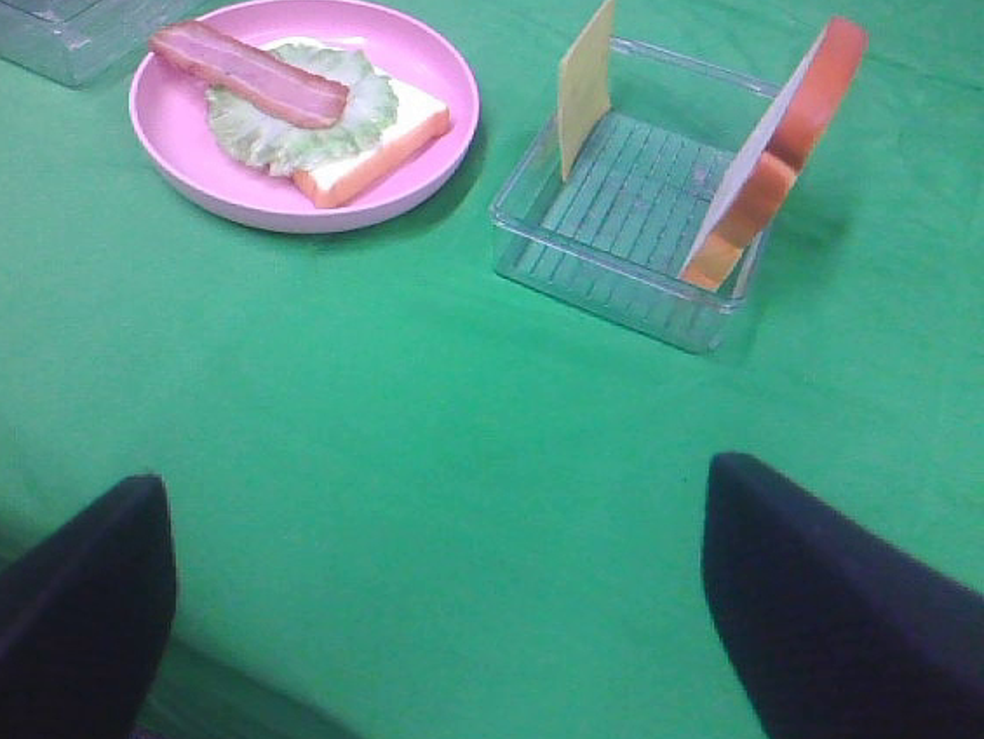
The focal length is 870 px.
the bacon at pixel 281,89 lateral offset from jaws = left by 3.0 inches
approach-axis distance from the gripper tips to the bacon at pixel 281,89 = 16.7 inches
